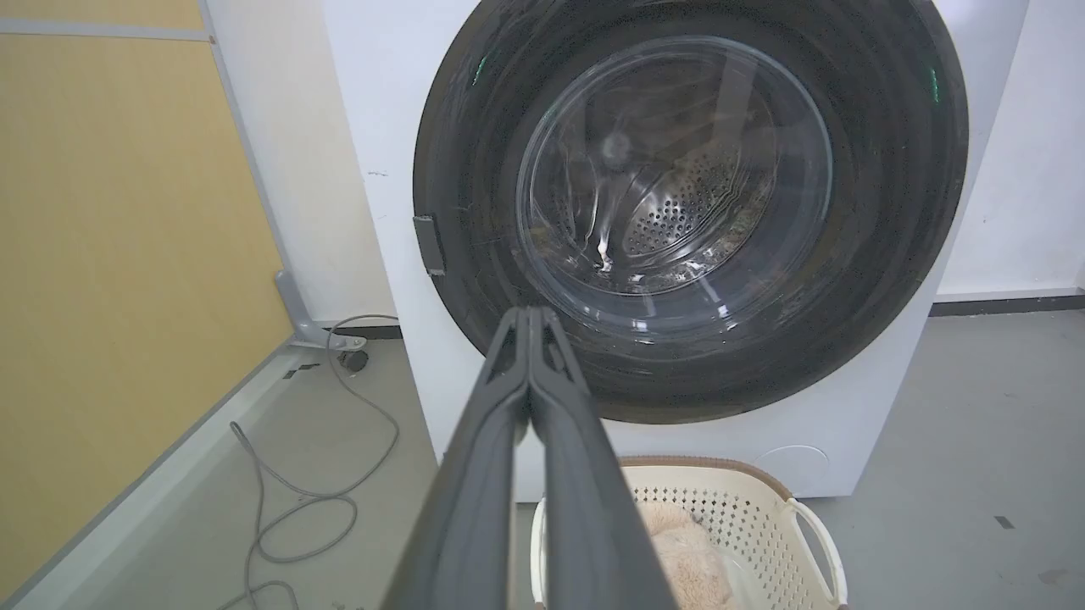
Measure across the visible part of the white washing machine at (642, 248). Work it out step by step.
True span ≈ 55.1 cm
Edge pixels: (381, 248), (947, 248)
Apparent span = 947 − 381 = 566 px
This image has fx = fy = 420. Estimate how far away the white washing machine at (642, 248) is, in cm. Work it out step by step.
Depth = focal length × true span / apparent span = 420 × 55.1 / 566 = 40.9 cm
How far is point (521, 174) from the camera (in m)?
0.42
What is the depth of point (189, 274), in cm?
79.7
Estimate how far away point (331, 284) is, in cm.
109.8
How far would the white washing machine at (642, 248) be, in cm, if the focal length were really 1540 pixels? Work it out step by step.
Depth = focal length × true span / apparent span = 1540 × 55.1 / 566 = 149.9 cm
